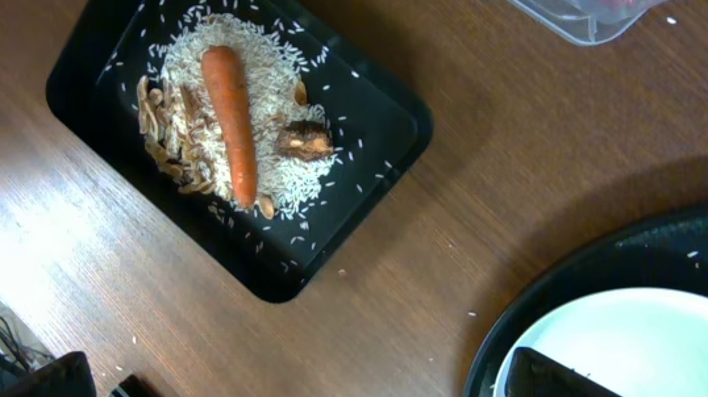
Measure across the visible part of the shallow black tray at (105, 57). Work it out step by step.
Physical span ≈ 19.5 cm
Edges: (147, 197), (309, 14)
Apparent span = sqrt((309 - 147)^2 + (197 - 14)^2) = 244 px
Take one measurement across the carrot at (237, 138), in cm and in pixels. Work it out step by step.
Physical span ≈ 12.3 cm
Edges: (217, 46), (252, 204)
Apparent span = sqrt((252 - 217)^2 + (204 - 46)^2) = 162 px
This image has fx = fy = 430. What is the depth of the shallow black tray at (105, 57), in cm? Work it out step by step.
Depth = focal length * physical span / apparent span = 430 * 19.5 / 244 = 34.4 cm
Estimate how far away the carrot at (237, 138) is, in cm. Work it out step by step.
Depth = focal length * physical span / apparent span = 430 * 12.3 / 162 = 32.6 cm
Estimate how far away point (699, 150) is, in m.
0.28
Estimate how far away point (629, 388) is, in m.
0.31
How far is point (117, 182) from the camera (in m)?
0.39
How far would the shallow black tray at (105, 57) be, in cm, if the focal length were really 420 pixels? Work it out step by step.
Depth = focal length * physical span / apparent span = 420 * 19.5 / 244 = 33.6 cm
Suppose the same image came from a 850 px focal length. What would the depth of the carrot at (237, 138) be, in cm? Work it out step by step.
Depth = focal length * physical span / apparent span = 850 * 12.3 / 162 = 64.5 cm
